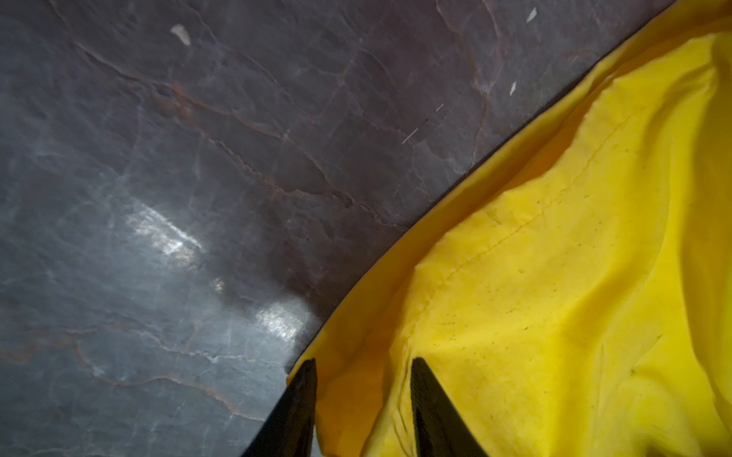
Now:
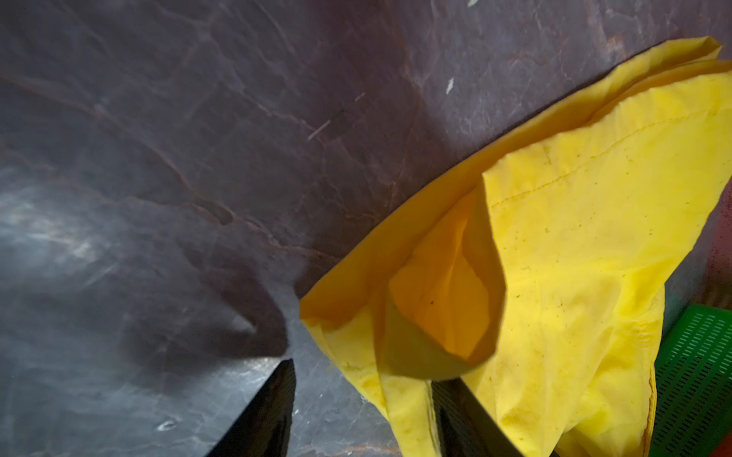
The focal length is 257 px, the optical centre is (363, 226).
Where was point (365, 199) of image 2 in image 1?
[443, 187]
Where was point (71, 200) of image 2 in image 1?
[268, 193]
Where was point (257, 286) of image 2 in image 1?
[366, 254]
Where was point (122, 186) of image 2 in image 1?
[293, 183]
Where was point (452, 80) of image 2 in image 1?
[514, 83]
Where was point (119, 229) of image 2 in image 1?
[290, 211]
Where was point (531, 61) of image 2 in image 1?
[591, 55]
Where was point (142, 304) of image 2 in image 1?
[299, 261]
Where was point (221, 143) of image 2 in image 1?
[347, 151]
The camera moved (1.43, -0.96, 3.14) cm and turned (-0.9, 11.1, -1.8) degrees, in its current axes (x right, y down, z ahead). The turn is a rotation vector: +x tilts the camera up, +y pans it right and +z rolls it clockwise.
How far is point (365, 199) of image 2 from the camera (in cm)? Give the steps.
In image 1: (443, 187)
Lens distortion: small
With the camera's turn undone = (443, 187) rotated by (0.9, -11.1, 1.8) degrees = (392, 186)
Shift in x = 392 - 365 = 27 px
Pixels from centre = 392 - 363 = 29 px
Depth = (focal length · move right - pixels from centre · move ahead) / shift = (257 · 1.43 - 29 · 3.14) / 27 = (367.51 - 91.06) / 27 = 276.45 / 27 = 10.2 cm
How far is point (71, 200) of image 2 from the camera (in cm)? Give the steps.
In image 1: (268, 193)
Lens distortion: small
With the camera's turn undone = (268, 193) rotated by (0.9, -11.1, 1.8) degrees = (207, 181)
Shift in x = 207 - 71 = 136 px
Pixels from centre = 207 - 363 = -156 px
Depth = (focal length · move right - pixels from centre · move ahead) / shift = (257 · 1.43 - (-156) · 3.14) / 136 = (367.51 - (-489.84)) / 136 = 857.35 / 136 = 6.3 cm
